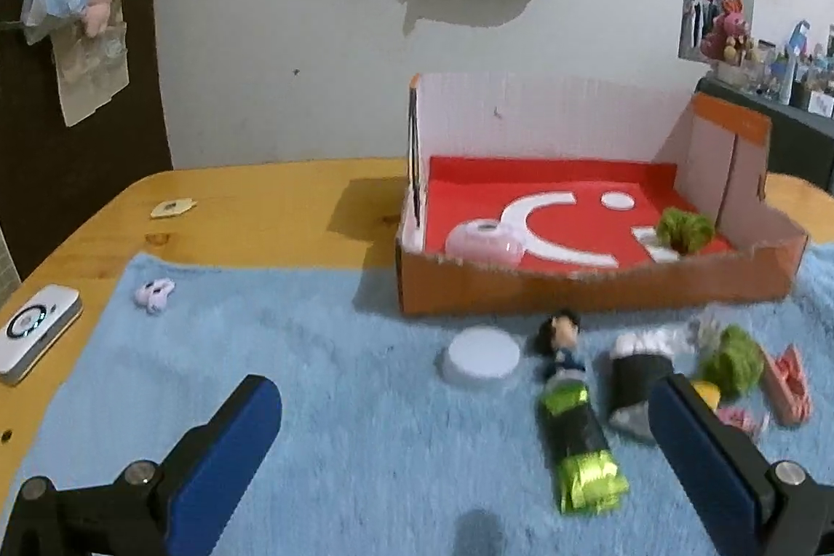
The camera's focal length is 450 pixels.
If I drew a straight line from the green scrunchie at [685, 230] to the green-wrapped packet at [579, 444], how long would it be? Use a full sentence.
=> Measured point to point, the green scrunchie and the green-wrapped packet are 8.1 inches apart.
Not the pixel distance, the real one: how far is the wooden table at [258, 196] from the blue towel at [332, 400]? Use a full sentence.
=> The estimated distance from the blue towel to the wooden table is 11.7 inches.
Tell me how wide the white lid is. Use a full sentence.
=> Measured across, the white lid comes to 1.5 inches.
Find the distance between the orange cardboard box at [579, 287] and the pink round case at [485, 241]. Use a full sentence.
=> The pink round case lies at a distance from the orange cardboard box of about 2.8 inches.
Depth of the wooden table from the viewer? Use a full sentence.
=> From the viewpoint of this photo, the wooden table is 16.6 inches away.
